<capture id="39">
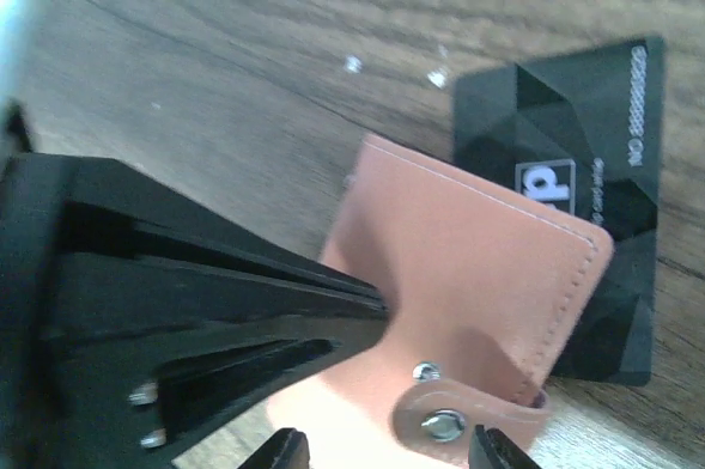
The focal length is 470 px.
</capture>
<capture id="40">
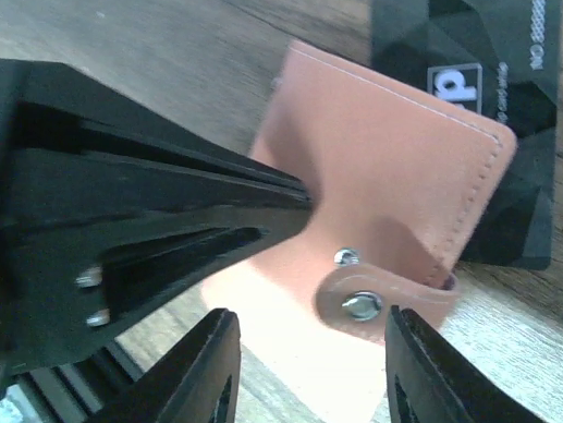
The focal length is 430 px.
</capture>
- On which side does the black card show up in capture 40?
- right
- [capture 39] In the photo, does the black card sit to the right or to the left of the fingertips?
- right
